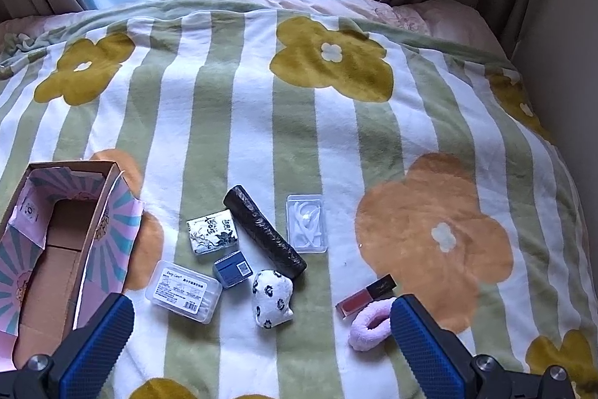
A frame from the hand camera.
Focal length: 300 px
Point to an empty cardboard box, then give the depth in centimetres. x=49, y=264, 38.0 cm
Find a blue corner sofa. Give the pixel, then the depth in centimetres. I don't see the blue corner sofa anywhere in the frame.
